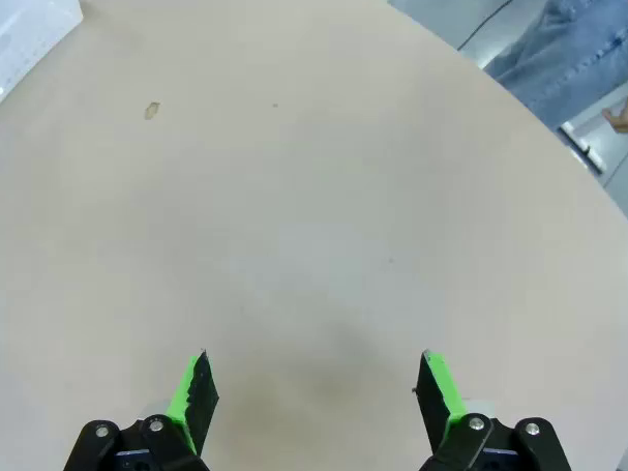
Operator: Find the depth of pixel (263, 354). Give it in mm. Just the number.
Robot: 238
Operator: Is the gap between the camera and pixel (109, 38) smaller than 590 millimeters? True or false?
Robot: true
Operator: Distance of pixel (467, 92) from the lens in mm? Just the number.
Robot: 310
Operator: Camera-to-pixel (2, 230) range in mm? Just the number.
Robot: 227
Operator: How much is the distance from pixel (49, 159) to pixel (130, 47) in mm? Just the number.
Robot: 120
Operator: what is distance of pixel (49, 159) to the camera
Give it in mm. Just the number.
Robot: 244
